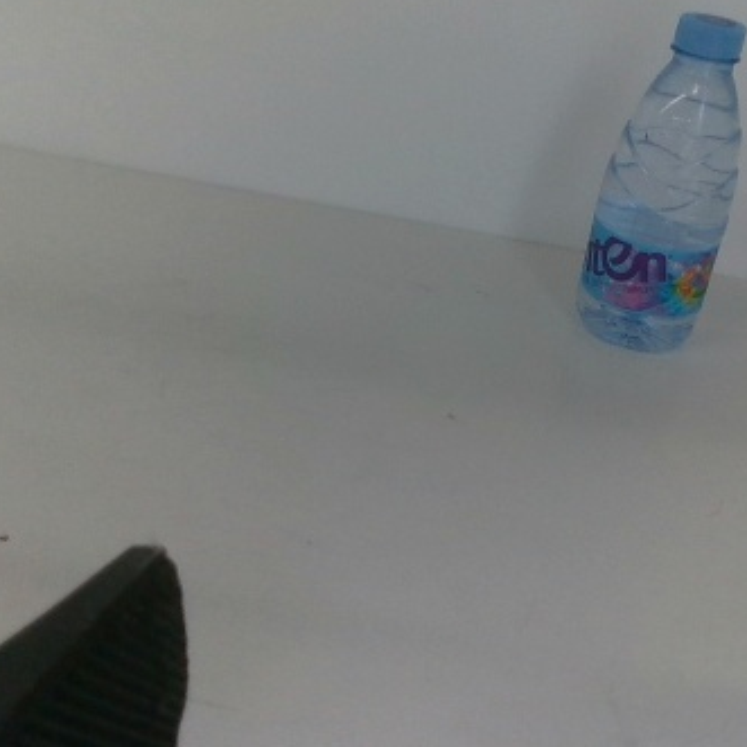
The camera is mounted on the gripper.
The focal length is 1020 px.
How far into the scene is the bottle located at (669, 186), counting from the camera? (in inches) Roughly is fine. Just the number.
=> 20
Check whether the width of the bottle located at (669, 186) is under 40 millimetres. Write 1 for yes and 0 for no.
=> 0
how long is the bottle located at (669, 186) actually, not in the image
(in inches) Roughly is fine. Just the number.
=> 7
